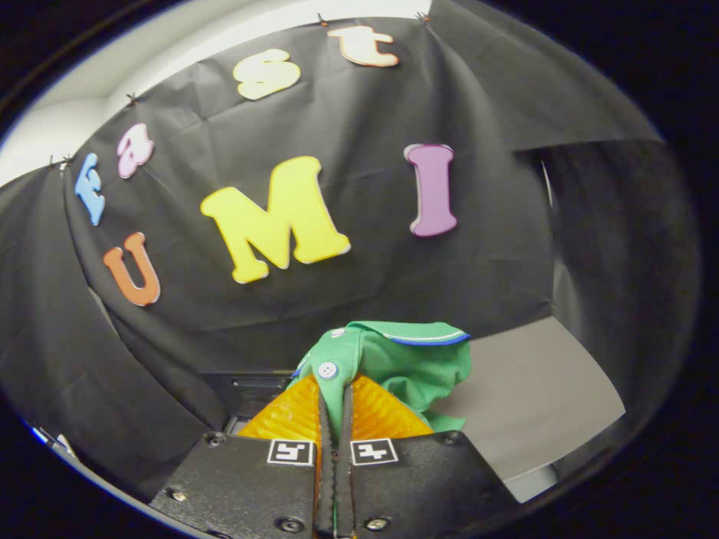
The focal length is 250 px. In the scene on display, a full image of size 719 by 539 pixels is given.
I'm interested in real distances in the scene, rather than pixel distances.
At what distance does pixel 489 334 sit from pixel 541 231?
476 millimetres

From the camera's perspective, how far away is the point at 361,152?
606mm

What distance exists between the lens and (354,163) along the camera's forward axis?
24.27 inches

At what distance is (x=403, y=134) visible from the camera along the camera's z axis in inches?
23.15

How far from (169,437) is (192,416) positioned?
8.42 inches

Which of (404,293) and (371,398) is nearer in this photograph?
(371,398)

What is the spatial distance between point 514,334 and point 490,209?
1.418ft

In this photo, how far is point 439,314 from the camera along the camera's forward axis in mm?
804

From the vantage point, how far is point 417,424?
0.275 ft

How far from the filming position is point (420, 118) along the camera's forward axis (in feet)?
1.862

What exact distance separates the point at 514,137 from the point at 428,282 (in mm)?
574

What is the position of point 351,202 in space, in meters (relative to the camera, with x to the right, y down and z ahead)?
(-0.020, -0.207, 0.659)

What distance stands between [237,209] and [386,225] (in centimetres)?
42.7

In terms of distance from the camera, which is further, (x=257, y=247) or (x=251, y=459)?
(x=257, y=247)

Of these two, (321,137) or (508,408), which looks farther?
(321,137)

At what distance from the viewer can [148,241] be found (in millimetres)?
653

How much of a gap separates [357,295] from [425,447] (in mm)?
705

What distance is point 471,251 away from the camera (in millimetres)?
737

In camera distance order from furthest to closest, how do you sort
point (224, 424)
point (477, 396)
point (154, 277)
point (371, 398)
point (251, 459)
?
point (224, 424) > point (154, 277) > point (477, 396) > point (371, 398) > point (251, 459)

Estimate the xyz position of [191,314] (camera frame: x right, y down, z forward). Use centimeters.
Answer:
(-60.5, 18.4, 75.6)

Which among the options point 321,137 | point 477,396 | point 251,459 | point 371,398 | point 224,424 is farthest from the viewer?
point 224,424

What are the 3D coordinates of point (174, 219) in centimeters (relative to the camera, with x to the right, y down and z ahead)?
(-58.8, -19.5, 63.7)

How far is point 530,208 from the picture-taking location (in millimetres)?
582
